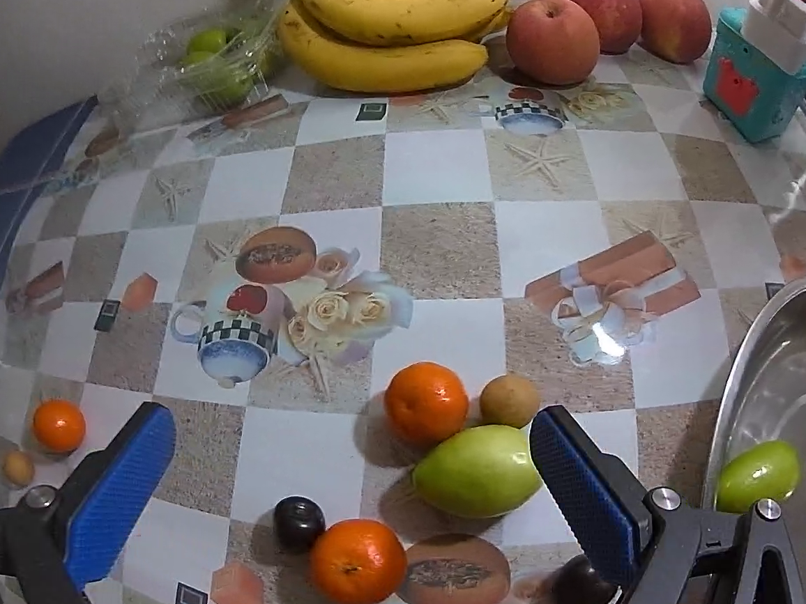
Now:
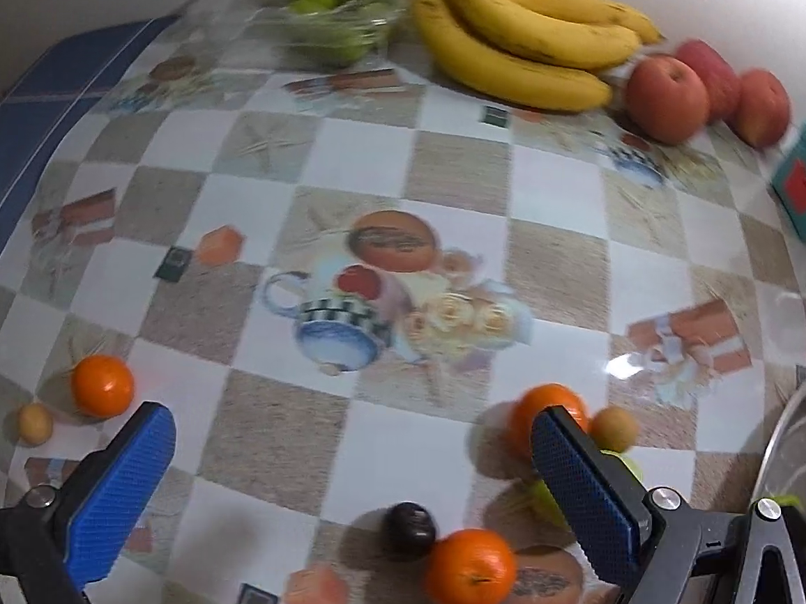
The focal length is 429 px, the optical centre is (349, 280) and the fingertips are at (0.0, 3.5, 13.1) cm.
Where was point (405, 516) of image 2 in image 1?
[289, 509]
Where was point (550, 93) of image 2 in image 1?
[419, 72]
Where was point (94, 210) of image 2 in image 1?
[49, 281]
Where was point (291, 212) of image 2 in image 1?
[192, 249]
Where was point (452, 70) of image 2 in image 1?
[323, 79]
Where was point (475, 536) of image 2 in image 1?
[352, 526]
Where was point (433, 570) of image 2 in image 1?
[314, 562]
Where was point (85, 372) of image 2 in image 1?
[41, 418]
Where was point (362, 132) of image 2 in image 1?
[248, 161]
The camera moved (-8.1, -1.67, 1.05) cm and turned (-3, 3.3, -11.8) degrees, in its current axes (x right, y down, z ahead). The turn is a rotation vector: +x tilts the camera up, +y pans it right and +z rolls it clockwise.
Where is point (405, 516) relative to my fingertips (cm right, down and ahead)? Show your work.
Match in image 1: (289, 509)
Lens distortion: too large to triangulate
Depth by eye ≈ 16.2 cm
Right of the camera ≈ 2.4 cm
Down from the camera ≈ 10.1 cm
Offset = (right, down, depth) − fingertips = (2.4, 10.1, 16.2) − (0.0, 3.5, 13.1) = (2.4, 6.6, 3.1) cm
Between the fingers? no
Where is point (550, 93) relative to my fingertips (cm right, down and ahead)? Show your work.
Match in image 1: (419, 72)
Lens distortion: too large to triangulate
Depth by eye ≈ 27.1 cm
Right of the camera ≈ 14.9 cm
Down from the camera ≈ -13.9 cm
Offset = (right, down, depth) − fingertips = (14.9, -13.9, 27.1) − (0.0, 3.5, 13.1) = (14.9, -17.4, 14.0) cm
Between the fingers? no
